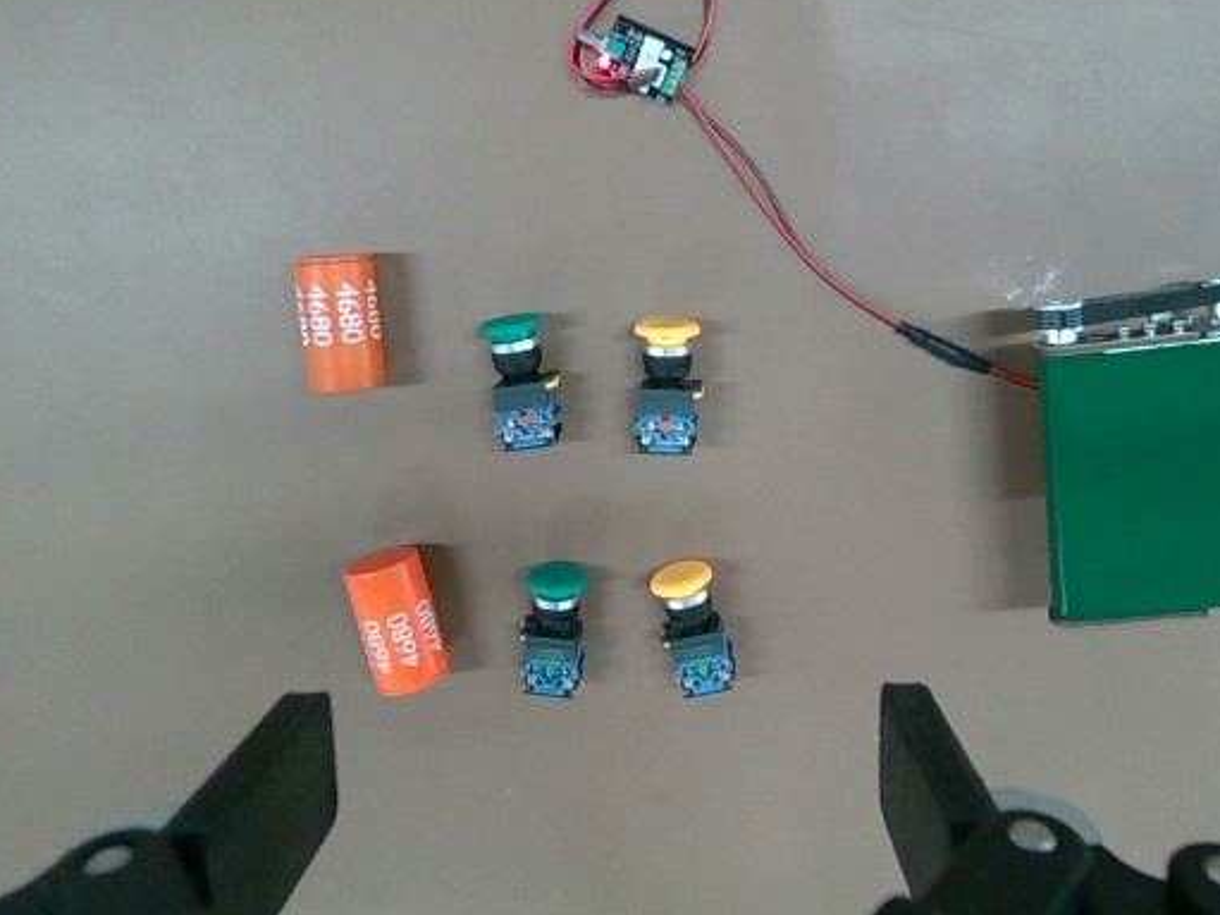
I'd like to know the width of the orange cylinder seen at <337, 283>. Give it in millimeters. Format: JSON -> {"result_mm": 44}
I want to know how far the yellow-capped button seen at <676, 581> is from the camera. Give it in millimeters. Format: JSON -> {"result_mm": 564}
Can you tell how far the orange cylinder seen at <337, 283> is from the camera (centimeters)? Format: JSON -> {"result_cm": 53.1}
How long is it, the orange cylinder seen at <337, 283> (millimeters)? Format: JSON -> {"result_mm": 79}
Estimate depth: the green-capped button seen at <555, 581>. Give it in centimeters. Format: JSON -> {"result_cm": 57.0}
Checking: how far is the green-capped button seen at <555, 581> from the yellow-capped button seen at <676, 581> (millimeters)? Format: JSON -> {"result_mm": 75}
